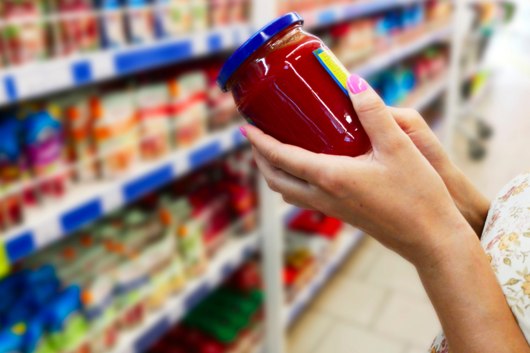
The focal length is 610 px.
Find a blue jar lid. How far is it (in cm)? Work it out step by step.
Pixel: (255, 45)
Endpoints: (216, 80), (294, 11)
Span in the image = √((294 - 216)² + (80 - 11)²) = 104 px
Real span ≈ 7.8 cm
Distance from the camera = focal length · real span / span in the image = 610 · 7.8 / 104 = 45.8 cm
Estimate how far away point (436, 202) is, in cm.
39.9
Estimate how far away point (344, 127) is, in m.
0.45
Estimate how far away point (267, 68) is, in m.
0.46
